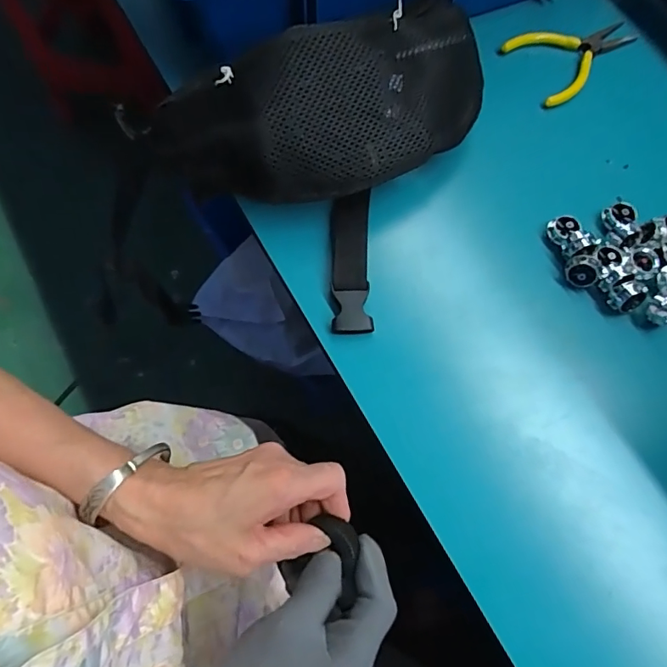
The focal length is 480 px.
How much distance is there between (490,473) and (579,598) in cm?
8.9

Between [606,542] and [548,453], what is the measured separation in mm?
65

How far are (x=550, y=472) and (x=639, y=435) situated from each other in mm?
75

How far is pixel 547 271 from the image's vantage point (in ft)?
1.249

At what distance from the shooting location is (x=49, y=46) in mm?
1343

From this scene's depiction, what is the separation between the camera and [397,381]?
35.4 cm

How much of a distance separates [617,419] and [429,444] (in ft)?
0.449

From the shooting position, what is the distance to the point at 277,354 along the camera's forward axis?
0.791 meters

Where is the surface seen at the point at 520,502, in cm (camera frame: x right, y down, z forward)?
(12.6, 11.4, 32.1)

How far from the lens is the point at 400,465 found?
335 millimetres

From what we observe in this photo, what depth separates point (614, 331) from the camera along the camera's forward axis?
36.4cm

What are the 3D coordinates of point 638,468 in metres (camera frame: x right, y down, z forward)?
(0.213, 0.095, 0.334)

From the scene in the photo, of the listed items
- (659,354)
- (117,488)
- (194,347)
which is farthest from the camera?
(194,347)

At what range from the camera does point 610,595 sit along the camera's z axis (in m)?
0.303

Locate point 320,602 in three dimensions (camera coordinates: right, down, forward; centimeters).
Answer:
(-0.8, 16.0, 28.3)

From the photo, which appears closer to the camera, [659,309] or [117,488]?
[117,488]

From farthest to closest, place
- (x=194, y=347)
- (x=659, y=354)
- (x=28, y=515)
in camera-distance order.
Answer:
(x=194, y=347)
(x=659, y=354)
(x=28, y=515)

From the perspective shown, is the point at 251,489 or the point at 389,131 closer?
the point at 251,489

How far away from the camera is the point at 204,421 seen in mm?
470

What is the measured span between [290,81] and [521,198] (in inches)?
8.32

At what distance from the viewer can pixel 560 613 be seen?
299 millimetres

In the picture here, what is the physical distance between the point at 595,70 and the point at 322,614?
0.497 meters

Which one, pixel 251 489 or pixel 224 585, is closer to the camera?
pixel 251 489
